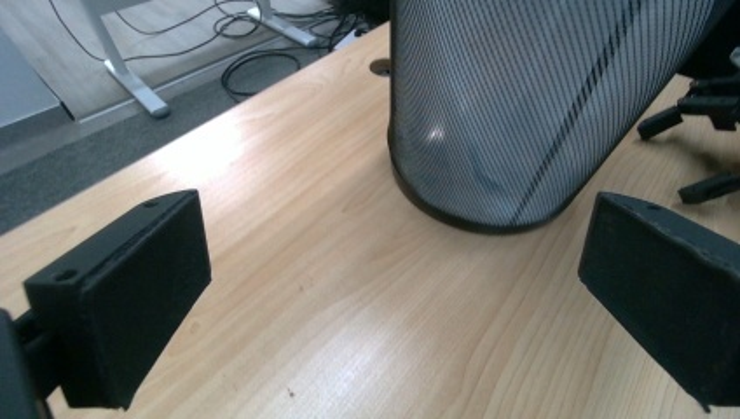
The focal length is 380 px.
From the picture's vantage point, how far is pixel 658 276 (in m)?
0.072

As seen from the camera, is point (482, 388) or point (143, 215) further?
point (482, 388)

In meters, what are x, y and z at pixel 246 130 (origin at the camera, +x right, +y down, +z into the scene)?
(-0.141, -0.092, 0.434)

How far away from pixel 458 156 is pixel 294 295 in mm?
169

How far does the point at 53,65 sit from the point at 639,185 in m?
2.191

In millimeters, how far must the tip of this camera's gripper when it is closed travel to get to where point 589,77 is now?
176

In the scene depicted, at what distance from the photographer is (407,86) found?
28.0 centimetres

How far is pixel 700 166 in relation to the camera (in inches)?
15.88

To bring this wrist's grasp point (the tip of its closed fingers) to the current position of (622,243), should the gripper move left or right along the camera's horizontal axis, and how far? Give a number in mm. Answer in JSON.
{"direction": "right", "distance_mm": 44}

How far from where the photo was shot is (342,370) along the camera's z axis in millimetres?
267

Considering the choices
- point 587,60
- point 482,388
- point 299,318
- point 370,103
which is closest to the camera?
point 587,60

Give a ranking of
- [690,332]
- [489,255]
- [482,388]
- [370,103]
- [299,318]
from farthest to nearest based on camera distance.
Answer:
[370,103], [489,255], [299,318], [482,388], [690,332]

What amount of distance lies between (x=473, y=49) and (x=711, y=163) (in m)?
0.362

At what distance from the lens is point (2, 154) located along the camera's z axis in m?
1.308

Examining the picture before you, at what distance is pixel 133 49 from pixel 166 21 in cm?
28.8

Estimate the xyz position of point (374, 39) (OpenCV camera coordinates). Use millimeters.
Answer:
(6, -258, 571)

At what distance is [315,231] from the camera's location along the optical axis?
0.344m

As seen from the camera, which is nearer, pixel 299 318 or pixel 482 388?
pixel 482 388

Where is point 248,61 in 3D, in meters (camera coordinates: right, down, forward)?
(-0.549, -0.668, 1.706)

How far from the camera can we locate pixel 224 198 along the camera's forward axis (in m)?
0.368

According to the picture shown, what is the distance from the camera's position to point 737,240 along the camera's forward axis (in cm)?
34.2

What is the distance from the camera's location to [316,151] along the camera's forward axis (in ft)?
1.354

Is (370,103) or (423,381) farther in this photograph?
(370,103)

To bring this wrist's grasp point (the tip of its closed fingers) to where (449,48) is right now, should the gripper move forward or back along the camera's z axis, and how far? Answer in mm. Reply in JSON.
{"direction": "forward", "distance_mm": 117}

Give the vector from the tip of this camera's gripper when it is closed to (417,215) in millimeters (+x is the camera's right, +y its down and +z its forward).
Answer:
(35, -2, 243)

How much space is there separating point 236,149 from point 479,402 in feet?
1.095

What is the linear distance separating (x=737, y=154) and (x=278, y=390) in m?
0.526
